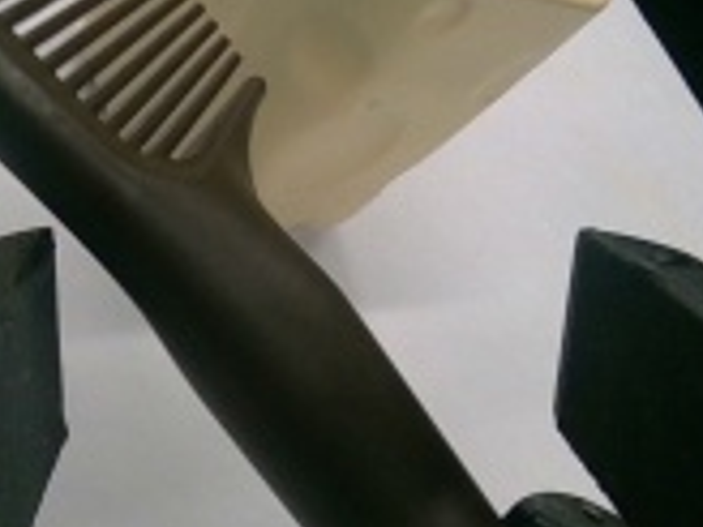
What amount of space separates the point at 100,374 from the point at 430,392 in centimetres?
11.4

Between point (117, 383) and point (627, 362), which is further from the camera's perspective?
point (117, 383)

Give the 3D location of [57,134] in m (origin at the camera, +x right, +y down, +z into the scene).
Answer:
(-0.026, -0.011, 0.079)

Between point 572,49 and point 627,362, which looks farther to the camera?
point 572,49

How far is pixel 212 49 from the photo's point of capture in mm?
99

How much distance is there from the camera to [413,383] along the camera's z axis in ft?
0.95

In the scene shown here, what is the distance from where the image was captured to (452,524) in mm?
86

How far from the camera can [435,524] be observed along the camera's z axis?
8.5 centimetres

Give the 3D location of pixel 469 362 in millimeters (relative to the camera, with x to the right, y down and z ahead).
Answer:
(37, 33, 314)

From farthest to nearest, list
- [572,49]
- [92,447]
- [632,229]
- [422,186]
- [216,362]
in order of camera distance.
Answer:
[572,49] > [632,229] > [422,186] > [92,447] > [216,362]

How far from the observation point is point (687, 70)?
1.24 m

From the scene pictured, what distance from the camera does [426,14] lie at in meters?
0.19

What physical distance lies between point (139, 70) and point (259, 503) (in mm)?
161

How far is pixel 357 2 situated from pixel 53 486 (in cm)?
12.2

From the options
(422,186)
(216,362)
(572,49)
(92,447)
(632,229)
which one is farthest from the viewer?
(572,49)

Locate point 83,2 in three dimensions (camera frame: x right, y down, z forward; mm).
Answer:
(-26, -25, 87)

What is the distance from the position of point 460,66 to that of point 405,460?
0.15 meters

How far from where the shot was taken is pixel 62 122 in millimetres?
79

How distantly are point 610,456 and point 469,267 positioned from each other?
0.24 meters

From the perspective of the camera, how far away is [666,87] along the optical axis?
0.55m

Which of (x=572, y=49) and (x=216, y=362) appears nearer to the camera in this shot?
(x=216, y=362)

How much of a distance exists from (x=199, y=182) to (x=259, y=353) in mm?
17

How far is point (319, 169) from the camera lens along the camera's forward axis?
24.0 centimetres
